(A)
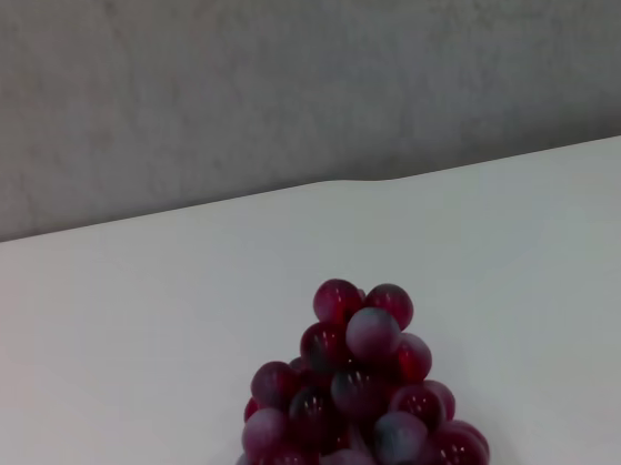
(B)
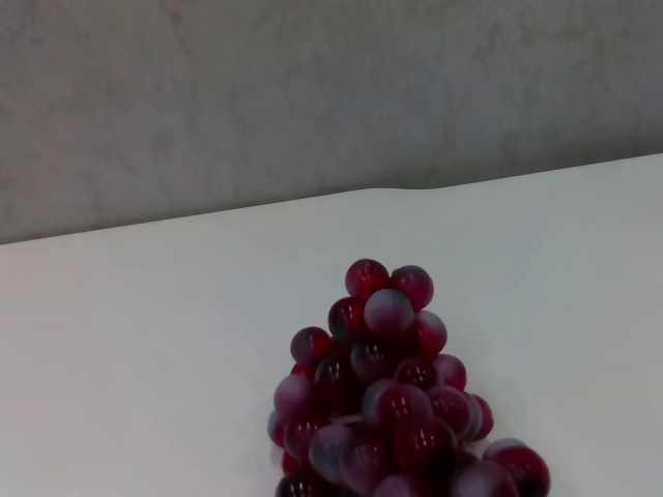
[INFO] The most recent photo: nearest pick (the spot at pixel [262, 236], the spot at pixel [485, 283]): The spot at pixel [485, 283].
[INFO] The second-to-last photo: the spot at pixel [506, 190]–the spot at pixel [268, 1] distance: 188 millimeters.
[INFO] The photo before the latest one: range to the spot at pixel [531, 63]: 461 millimeters.
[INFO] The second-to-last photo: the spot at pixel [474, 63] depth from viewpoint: 455 millimeters.
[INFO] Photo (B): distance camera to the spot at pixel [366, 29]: 425 millimeters.
